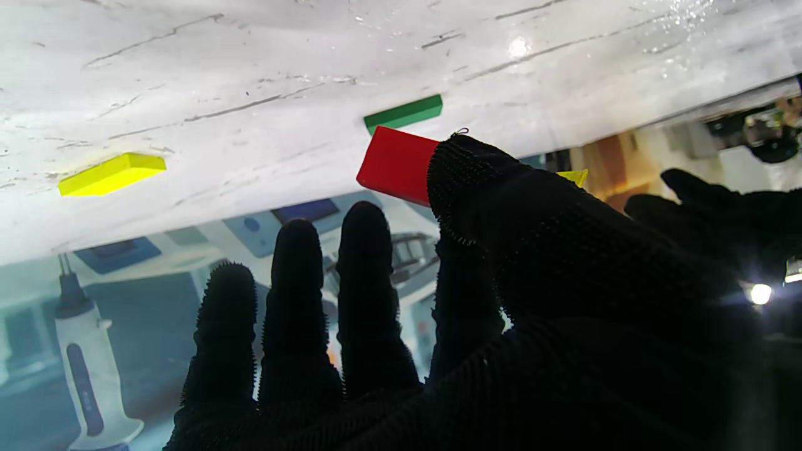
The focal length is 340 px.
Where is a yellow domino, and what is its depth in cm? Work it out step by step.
Position in the image: (113, 173)
Edge pixels: (60, 195), (160, 156)
Apparent size = √((160 − 60)² + (195 − 156)²) = 107 px
Physical size ≈ 5.0 cm
Depth = focal length × physical size / apparent size = 340 × 5.0 / 107 = 15.9 cm
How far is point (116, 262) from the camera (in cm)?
49.1
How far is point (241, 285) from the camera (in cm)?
13.4
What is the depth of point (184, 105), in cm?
12.0
